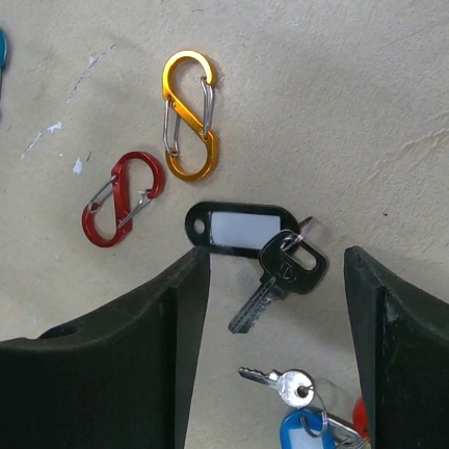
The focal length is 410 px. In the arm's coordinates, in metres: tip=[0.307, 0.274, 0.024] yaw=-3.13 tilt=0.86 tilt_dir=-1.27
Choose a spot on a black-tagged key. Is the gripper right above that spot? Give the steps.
Black-tagged key: pixel (285, 275)
Going straight down, the gripper lands at: (284, 250)
Error right in the image ≈ 0.000 m
Error up in the image ≈ -0.010 m
Image right, in the arm's axes = (cos(yaw), sin(yaw)) = (cos(-3.13), sin(-3.13)) = (-1.000, -0.012)
Image up, in the arm's axes = (-sin(yaw), cos(yaw)) = (0.012, -1.000)
Move = error right × image right + error up × image up = 0.000 × (-1.000, -0.012) + (-0.010) × (0.012, -1.000) = (0.000, 0.010) m
New position = tip + move = (0.307, 0.274) + (0.000, 0.010) = (0.307, 0.284) m
Distance to move = √(0.000² + 0.010²) = 0.010 m
Lined up (within 0.02 m)? 0.010 < 0.02, so yes
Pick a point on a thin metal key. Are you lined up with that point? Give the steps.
Thin metal key: pixel (294, 385)
Going straight down, the gripper lands at: (284, 250)
Error right in the image ≈ 0.003 m
Error up in the image ≈ -0.056 m
Image right, in the arm's axes = (cos(yaw), sin(yaw)) = (cos(-3.13), sin(-3.13)) = (-1.000, -0.012)
Image up, in the arm's axes = (-sin(yaw), cos(yaw)) = (0.012, -1.000)
Move = error right × image right + error up × image up = 0.003 × (-1.000, -0.012) + (-0.056) × (0.012, -1.000) = (-0.004, 0.056) m
New position = tip + move = (0.307, 0.274) + (-0.004, 0.056) = (0.303, 0.330) m
Distance to move = √((-0.004)² + 0.056²) = 0.056 m
Lined up (within 0.02 m)? 0.056 ≥ 0.02, so no
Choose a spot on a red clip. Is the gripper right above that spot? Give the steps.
Red clip: pixel (119, 182)
Going straight down, the gripper lands at: (284, 250)
Error right in the image ≈ -0.073 m
Error up in the image ≈ 0.026 m
Image right, in the arm's axes = (cos(yaw), sin(yaw)) = (cos(-3.13), sin(-3.13)) = (-1.000, -0.012)
Image up, in the arm's axes = (-sin(yaw), cos(yaw)) = (0.012, -1.000)
Move = error right × image right + error up × image up = -0.073 × (-1.000, -0.012) + 0.026 × (0.012, -1.000) = (0.073, -0.025) m
New position = tip + move = (0.307, 0.274) + (0.073, -0.025) = (0.380, 0.249) m
Distance to move = √(0.073² + (-0.025)²) = 0.077 m
Lined up (within 0.02 m)? 0.077 ≥ 0.02, so no
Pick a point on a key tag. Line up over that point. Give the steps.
Key tag: pixel (296, 440)
Going straight down, the gripper lands at: (284, 250)
Error right in the image ≈ 0.004 m
Error up in the image ≈ -0.079 m
Image right, in the arm's axes = (cos(yaw), sin(yaw)) = (cos(-3.13), sin(-3.13)) = (-1.000, -0.012)
Image up, in the arm's axes = (-sin(yaw), cos(yaw)) = (0.012, -1.000)
Move = error right × image right + error up × image up = 0.004 × (-1.000, -0.012) + (-0.079) × (0.012, -1.000) = (-0.005, 0.079) m
New position = tip + move = (0.307, 0.274) + (-0.005, 0.079) = (0.302, 0.353) m
Distance to move = √((-0.005)² + 0.079²) = 0.079 m
Lined up before the move (within 0.02 m)? 0.079 ≥ 0.02, so no
